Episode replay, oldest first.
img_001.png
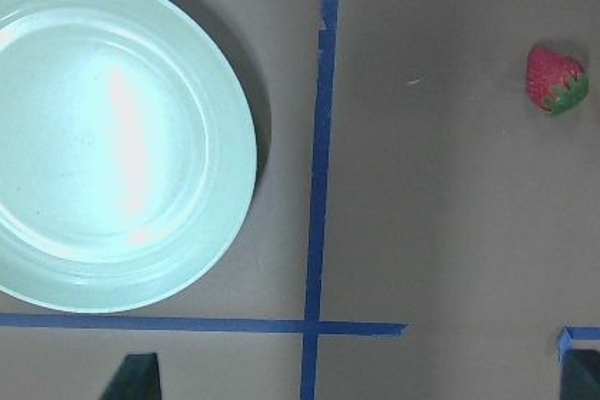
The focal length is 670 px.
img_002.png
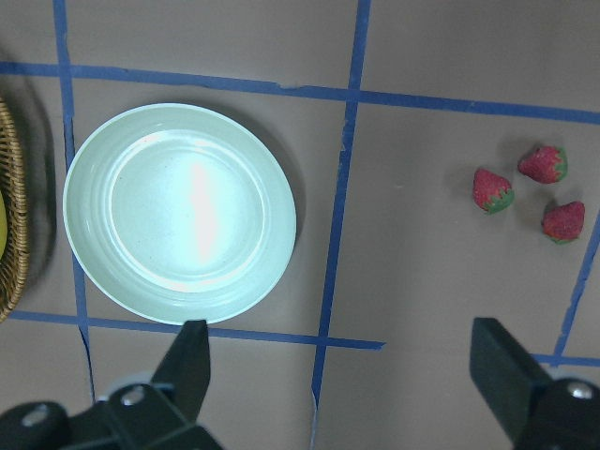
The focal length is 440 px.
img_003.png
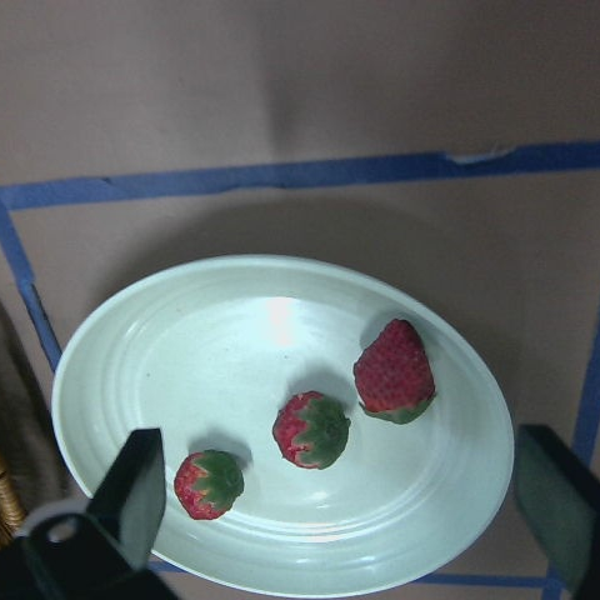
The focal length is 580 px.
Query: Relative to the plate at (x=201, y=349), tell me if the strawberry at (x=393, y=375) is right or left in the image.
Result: right
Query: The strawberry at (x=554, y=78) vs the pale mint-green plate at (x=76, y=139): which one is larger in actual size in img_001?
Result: the pale mint-green plate
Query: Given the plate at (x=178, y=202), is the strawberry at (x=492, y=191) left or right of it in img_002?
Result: right
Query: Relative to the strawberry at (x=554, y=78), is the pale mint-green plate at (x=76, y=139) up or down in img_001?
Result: down
